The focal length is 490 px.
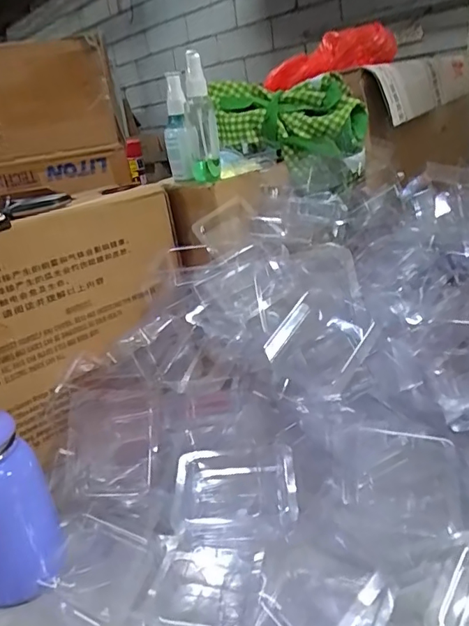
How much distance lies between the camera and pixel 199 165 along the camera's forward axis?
0.587 meters

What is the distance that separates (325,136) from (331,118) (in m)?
0.023

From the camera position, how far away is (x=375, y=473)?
429 mm

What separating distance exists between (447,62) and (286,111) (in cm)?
35.1

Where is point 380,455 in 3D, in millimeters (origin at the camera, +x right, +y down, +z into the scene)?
(129, 126, 437)

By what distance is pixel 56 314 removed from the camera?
536 millimetres

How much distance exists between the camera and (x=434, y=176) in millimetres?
673

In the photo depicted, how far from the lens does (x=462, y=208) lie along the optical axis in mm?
650

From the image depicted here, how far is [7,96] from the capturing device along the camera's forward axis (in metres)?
0.659

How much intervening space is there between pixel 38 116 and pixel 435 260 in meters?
0.575

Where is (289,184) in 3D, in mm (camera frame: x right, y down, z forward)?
(67, -158, 608)

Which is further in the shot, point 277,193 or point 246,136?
point 246,136

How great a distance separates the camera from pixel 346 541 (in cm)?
39.8

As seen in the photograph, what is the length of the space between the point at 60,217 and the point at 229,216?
186mm

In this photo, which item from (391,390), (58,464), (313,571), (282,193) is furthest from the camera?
(282,193)

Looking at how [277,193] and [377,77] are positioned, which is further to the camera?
[377,77]

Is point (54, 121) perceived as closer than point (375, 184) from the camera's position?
No

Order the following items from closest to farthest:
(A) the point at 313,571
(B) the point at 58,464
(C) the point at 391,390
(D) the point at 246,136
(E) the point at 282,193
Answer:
1. (A) the point at 313,571
2. (C) the point at 391,390
3. (B) the point at 58,464
4. (E) the point at 282,193
5. (D) the point at 246,136

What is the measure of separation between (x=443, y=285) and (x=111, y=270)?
36.4 cm

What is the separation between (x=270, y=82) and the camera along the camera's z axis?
769mm

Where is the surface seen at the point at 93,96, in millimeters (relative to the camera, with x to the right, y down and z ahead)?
(-211, -326, 742)

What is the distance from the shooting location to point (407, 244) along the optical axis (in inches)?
20.99

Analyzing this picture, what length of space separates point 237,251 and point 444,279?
217 mm
